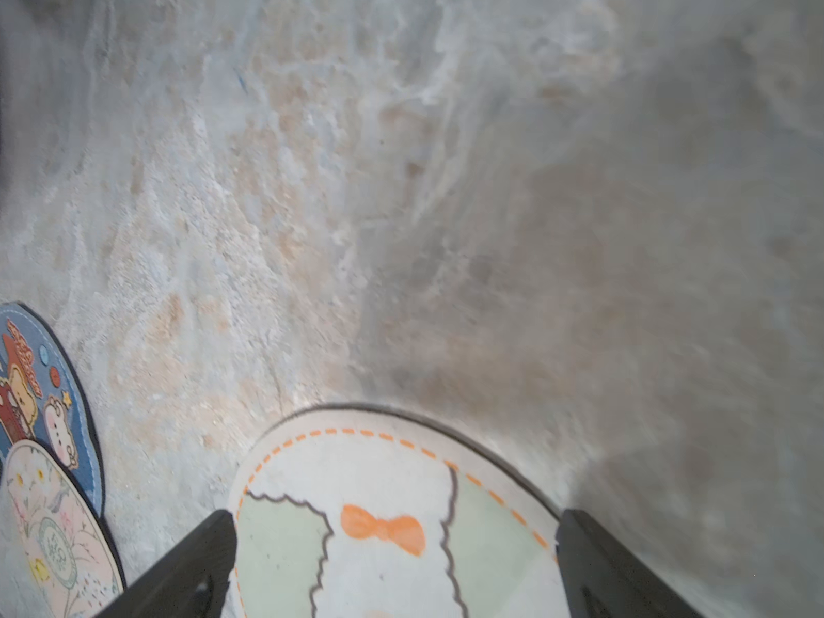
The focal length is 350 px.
**Given the gripper's current pointing direction, how far ahead of the fingertips is the sheep-print coaster seen at <33, 401>? Roughly is fine. Answer in a sentence.**
Along the tool axis, the sheep-print coaster seen at <33, 401> sits beyond the tool tip by 0.15 m.

**Given the gripper's current pointing direction, how far ahead of the fingertips is the cartoon coaster seen at <384, 524>? Roughly is fine. Answer in a sentence.**
Along the tool axis, the cartoon coaster seen at <384, 524> sits beyond the tool tip by 0.02 m.

**Figure out if the end effector must move up or down in its own image frame to point at the cartoon coaster seen at <384, 524>. Answer in a sentence.**
In the wrist camera frame, the gripper points at the cartoon coaster seen at <384, 524> by going down.

**Side offset from my fingertips to the sheep-print coaster seen at <33, 401>? Roughly is fine. Answer in a sentence.**
Taken left-right from the claw, the sheep-print coaster seen at <33, 401> is located 0.28 m left.

